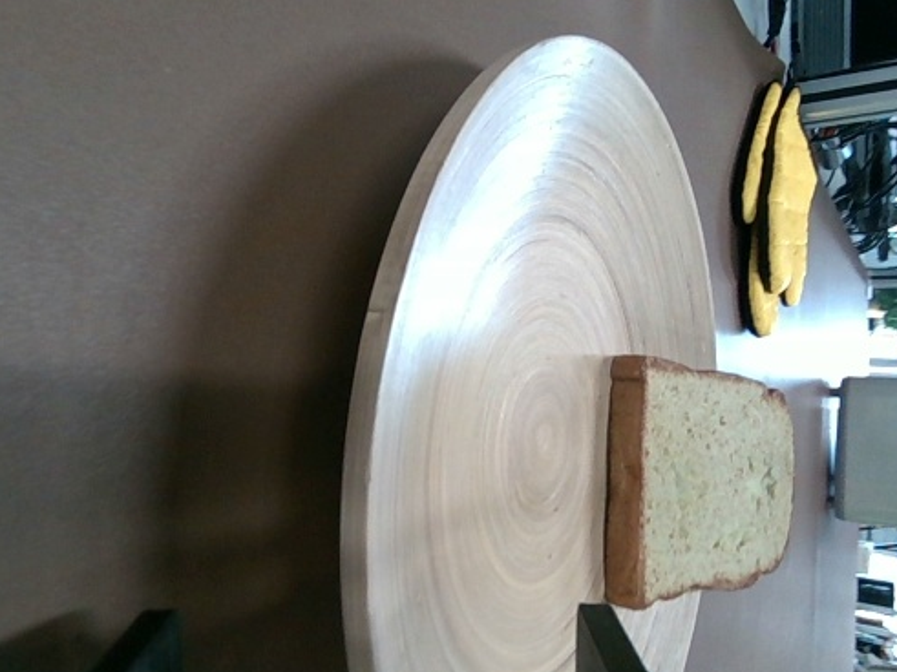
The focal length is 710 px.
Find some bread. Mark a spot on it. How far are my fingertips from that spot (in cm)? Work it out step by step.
Where the fingertips would meet: pixel (381, 624), depth ≈ 16.4 cm
Bread: pixel (702, 441), depth ≈ 35.0 cm
Ahead = object depth - fingertip depth = 35.0 - 16.4 = 18.6 cm
Right of the fingertips ≈ 14.8 cm
Down from the fingertips ≈ -2.0 cm
Straight-line distance = √(ahead² + right² + down²) = √(18.6² + 14.8² + (-2.0)²) = 23.9 cm
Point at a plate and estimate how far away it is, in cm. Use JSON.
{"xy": [543, 256], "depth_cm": 27.3}
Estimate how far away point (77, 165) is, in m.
0.137
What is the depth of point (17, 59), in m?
0.127
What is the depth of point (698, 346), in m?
0.378
